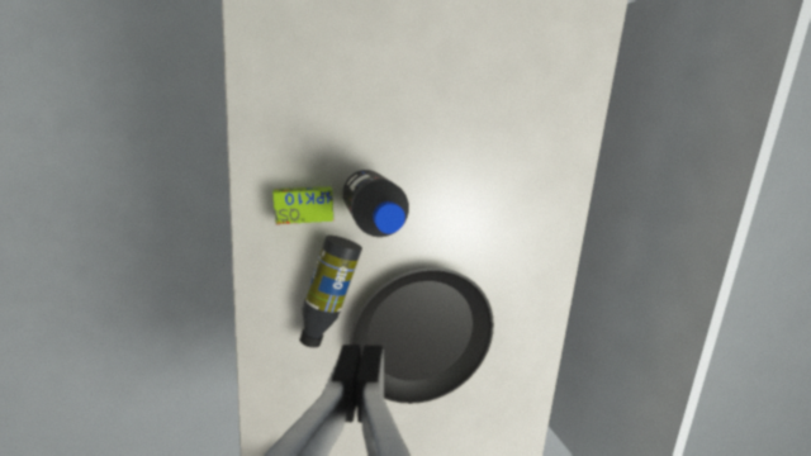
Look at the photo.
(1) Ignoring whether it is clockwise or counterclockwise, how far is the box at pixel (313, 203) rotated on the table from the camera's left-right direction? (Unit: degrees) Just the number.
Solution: 0
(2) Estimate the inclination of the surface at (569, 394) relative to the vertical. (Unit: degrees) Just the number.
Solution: 0
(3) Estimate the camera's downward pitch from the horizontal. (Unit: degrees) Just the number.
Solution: 69
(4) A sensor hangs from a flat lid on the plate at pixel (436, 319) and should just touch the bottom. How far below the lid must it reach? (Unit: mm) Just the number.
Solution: 18
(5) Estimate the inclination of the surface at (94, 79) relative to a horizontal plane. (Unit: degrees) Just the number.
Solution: 0
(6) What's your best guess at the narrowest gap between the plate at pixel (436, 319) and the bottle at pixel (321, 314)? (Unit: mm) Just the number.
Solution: 26
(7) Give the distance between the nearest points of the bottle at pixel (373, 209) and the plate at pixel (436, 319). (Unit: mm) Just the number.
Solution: 89
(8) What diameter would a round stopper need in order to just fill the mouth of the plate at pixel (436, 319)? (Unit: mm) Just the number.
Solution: 217
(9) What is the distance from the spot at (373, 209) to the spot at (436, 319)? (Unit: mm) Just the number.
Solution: 270
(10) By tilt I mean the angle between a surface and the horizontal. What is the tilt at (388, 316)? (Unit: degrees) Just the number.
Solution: 0
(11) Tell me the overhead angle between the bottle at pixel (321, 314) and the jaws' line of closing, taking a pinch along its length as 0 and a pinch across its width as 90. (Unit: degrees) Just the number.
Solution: 70
